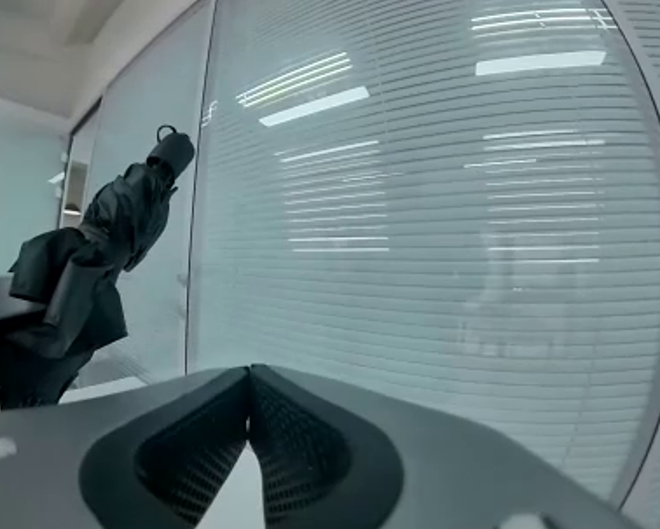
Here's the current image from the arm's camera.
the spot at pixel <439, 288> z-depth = 52.0 centimeters
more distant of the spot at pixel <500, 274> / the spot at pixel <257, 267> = The spot at pixel <257, 267>
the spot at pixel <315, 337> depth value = 61.9 centimeters
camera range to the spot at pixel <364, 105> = 57.2 centimeters
